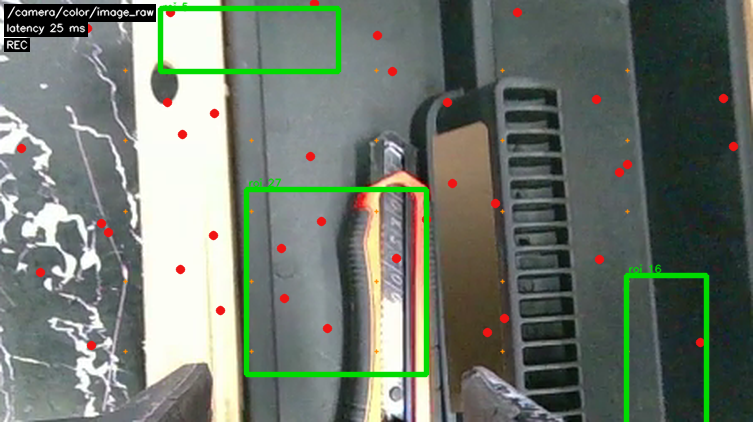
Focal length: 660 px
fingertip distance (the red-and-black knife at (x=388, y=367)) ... 9 cm
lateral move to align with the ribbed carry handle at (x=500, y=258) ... 5 cm right
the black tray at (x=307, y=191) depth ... 25 cm
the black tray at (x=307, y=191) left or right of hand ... left
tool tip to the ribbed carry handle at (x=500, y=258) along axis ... 7 cm
